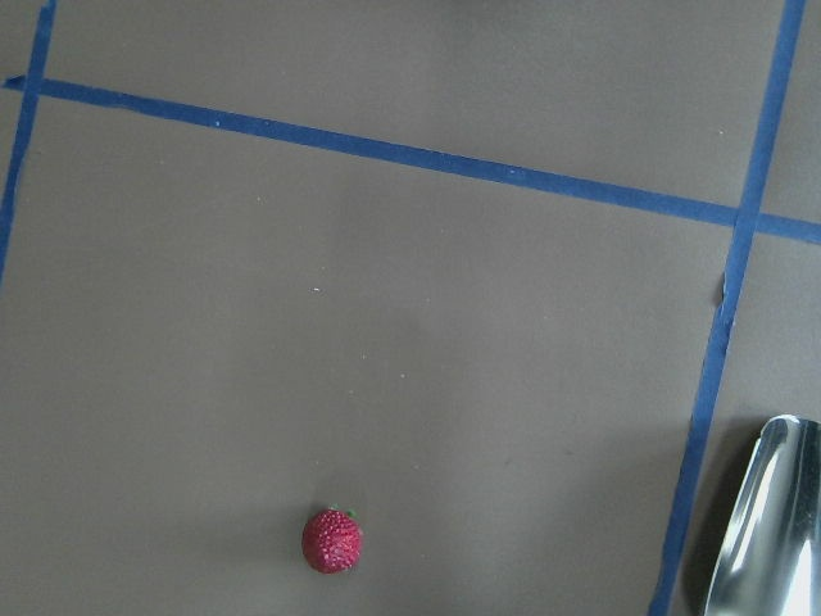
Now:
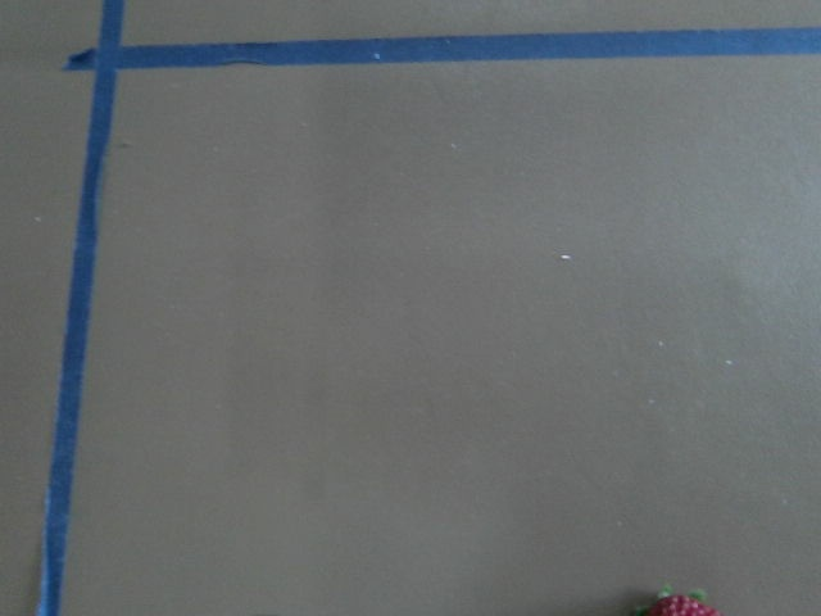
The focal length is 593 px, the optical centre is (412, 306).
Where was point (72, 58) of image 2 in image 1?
[8, 79]
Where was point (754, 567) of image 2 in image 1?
[390, 501]
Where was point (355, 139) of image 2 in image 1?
[194, 180]
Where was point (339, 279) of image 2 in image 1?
[169, 275]
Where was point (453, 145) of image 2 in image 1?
[258, 198]
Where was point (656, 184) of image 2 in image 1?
[382, 251]
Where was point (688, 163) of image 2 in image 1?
[405, 242]
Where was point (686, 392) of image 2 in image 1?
[373, 389]
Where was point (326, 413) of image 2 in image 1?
[148, 362]
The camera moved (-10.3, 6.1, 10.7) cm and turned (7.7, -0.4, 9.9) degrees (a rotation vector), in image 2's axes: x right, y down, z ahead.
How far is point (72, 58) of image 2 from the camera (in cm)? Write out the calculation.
In image 1: (8, 79)
Lens distortion: small
Without the rotation = (8, 79) rotated by (-7.7, 0.4, -9.9) degrees = (2, 235)
Parallax in y = 235 − 58 = 177 px
Pixels from centre = 235 − 306 = -71 px
Depth = (focal length × move down − pixels from centre × move ahead) ÷ parallax = (593 × 6.1 − (-71) × 10.7) ÷ 177 = (3617.3 − (-759.7)) ÷ 177 = 4377 ÷ 177 = 24.7 cm
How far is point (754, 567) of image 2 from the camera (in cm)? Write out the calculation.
In image 1: (390, 501)
Lens distortion: small
Without the rotation = (390, 501) rotated by (-7.7, 0.4, -9.9) degrees = (436, 594)
Parallax in x = 436 − 754 = -318 px
Pixels from centre = 436 − 412 = 24 px
Depth = (focal length × move right − pixels from centre × move ahead) ÷ parallax = (593 × (-10.3) − 24 × 10.7) ÷ (-318) = (-6107.9 − 256.8) ÷ (-318) = -6364.7 ÷ (-318) = 20.0 cm
